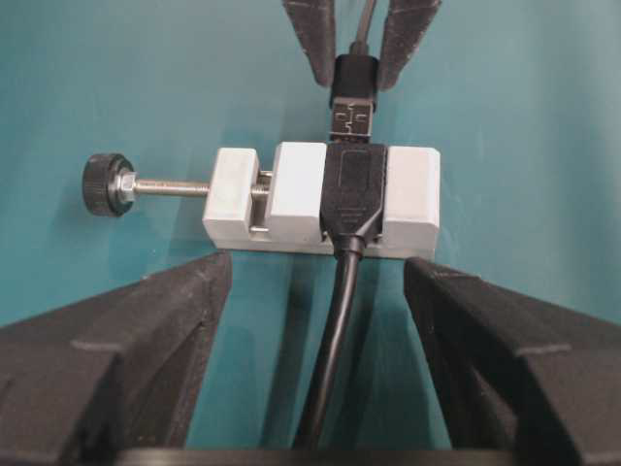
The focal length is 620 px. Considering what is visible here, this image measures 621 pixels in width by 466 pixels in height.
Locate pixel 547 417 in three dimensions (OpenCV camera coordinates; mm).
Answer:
(35, 27, 88)

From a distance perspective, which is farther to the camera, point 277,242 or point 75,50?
point 75,50

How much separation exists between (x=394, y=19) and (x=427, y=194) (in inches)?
1.84

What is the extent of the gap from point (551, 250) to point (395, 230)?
0.162 ft

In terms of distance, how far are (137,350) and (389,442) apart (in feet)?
0.279

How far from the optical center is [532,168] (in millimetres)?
194

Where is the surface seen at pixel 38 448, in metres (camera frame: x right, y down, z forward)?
(-0.036, 0.030, 0.086)

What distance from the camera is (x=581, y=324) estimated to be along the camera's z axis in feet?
0.345

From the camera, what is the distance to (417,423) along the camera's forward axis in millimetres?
159

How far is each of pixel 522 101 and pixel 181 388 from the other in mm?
148

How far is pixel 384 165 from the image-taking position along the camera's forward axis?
0.173 metres

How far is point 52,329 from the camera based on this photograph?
0.099 meters

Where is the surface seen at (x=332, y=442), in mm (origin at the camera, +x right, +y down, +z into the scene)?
(8, 54, 159)

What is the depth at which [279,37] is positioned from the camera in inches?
9.13

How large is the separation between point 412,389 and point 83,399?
9.8cm

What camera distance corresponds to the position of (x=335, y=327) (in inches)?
6.19

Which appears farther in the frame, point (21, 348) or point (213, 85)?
point (213, 85)

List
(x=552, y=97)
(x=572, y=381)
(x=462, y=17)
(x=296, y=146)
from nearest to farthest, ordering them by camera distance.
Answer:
(x=572, y=381)
(x=296, y=146)
(x=552, y=97)
(x=462, y=17)

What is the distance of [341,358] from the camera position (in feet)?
0.554

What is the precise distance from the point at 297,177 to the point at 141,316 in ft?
0.251

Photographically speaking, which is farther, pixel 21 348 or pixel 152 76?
pixel 152 76

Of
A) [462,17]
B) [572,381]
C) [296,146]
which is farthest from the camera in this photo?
[462,17]

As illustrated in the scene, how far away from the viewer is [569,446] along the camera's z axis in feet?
0.282
